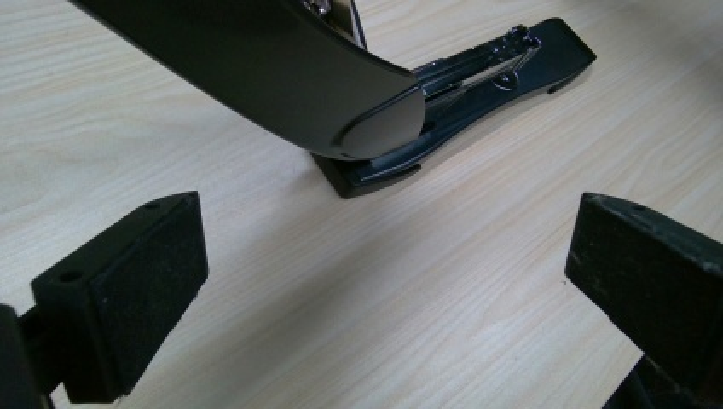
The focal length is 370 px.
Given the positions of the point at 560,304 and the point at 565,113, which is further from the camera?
the point at 565,113

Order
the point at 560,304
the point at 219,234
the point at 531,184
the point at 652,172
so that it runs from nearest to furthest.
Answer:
the point at 219,234 < the point at 560,304 < the point at 531,184 < the point at 652,172

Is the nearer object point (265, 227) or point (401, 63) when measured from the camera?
point (265, 227)

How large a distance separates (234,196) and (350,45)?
120mm

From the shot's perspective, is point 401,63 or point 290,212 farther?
point 401,63

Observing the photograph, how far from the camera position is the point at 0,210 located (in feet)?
0.519

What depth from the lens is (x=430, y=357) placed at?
17.7 cm

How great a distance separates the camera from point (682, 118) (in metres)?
0.293

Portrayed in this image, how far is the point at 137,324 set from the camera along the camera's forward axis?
2.62 inches

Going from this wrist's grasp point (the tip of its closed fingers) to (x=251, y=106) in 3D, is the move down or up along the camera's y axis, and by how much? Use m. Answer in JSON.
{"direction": "up", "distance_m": 0.026}

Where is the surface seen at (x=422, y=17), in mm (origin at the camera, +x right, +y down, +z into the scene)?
(44, -136, 268)

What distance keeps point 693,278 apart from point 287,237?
15.2cm

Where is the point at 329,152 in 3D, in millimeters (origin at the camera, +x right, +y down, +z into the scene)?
(-11, -18, 131)

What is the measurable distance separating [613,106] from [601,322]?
0.169 m

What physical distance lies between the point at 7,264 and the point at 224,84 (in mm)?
146

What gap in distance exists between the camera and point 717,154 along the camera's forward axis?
28.5 centimetres

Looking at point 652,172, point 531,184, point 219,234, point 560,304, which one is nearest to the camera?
point 219,234

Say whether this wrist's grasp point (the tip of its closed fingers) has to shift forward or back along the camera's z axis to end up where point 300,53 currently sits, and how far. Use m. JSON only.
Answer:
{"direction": "back", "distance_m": 0.031}

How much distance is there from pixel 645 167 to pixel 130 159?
325 mm

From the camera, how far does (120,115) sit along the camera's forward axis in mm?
187

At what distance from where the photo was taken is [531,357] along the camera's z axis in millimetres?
188

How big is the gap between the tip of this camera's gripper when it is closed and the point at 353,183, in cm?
8.1

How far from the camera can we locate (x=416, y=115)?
0.142 meters

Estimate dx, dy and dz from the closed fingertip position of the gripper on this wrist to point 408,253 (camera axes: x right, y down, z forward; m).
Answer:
(0.015, 0.023, 0.083)

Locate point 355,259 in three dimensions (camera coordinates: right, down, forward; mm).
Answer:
(-3, 28, 186)

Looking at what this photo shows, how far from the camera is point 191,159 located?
0.187 meters

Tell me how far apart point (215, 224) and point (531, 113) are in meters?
0.216
